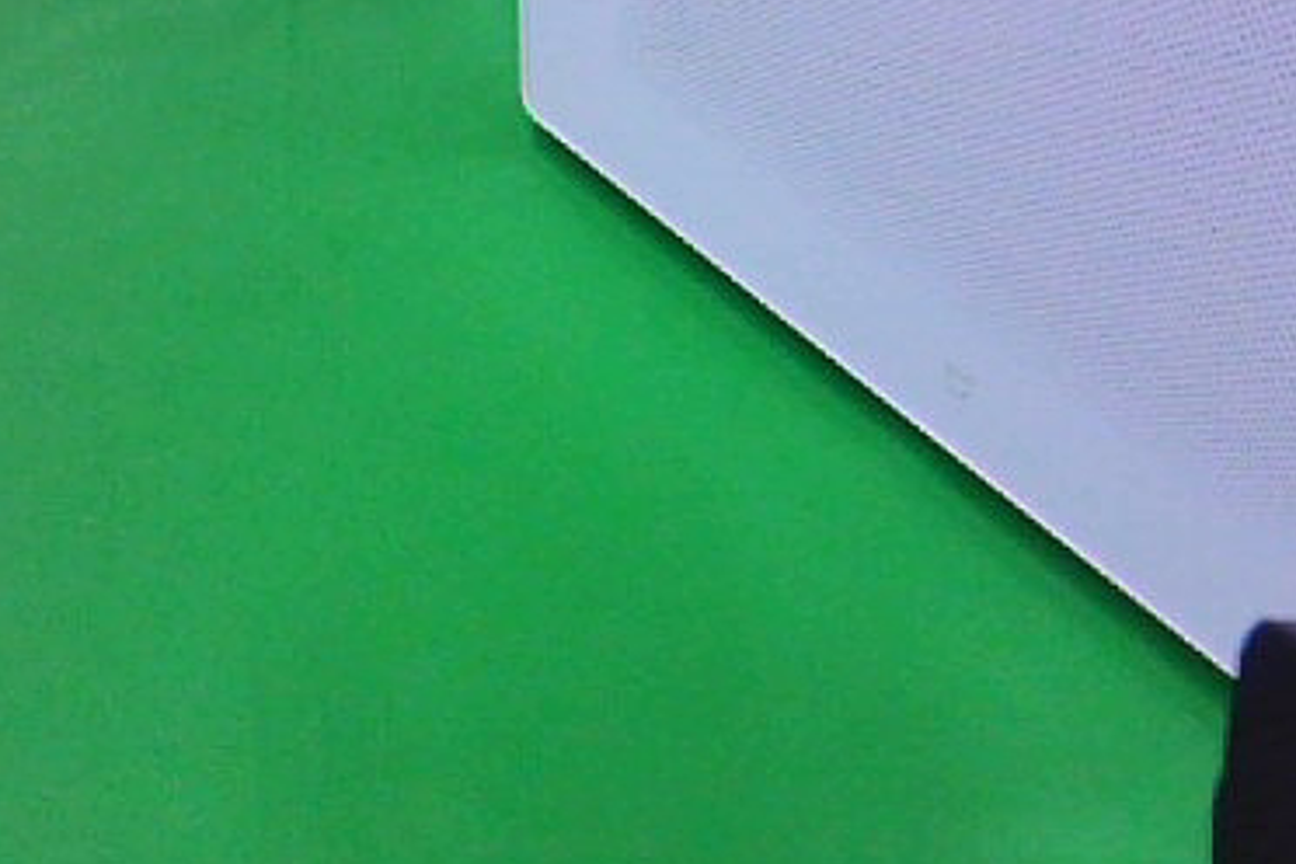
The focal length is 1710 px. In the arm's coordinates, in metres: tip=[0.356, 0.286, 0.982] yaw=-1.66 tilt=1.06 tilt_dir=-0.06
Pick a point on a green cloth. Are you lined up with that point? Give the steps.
Green cloth: pixel (461, 747)
Going straight down, the gripper lands: below the image
Error right in the image ~ -0.025 m
Error up in the image ~ 0.132 m
Image right, in the arm's axes = (cos(yaw), sin(yaw)) = (cos(-1.66), sin(-1.66)) = (-0.089, -0.996)
Image up, in the arm's axes = (-sin(yaw), cos(yaw)) = (0.996, -0.089)
Move = error right * image right + error up * image up = -0.025 * (-0.089, -0.996) + 0.132 * (0.996, -0.089) = (0.134, 0.013) m
Target = tip + move = (0.356, 0.286) + (0.134, 0.013) = (0.490, 0.299) m
Distance to move = sqrt(0.134**2 + 0.013**2) = 0.135 m
Lined up (within 0.02 m)? 0.135 >= 0.02, so no
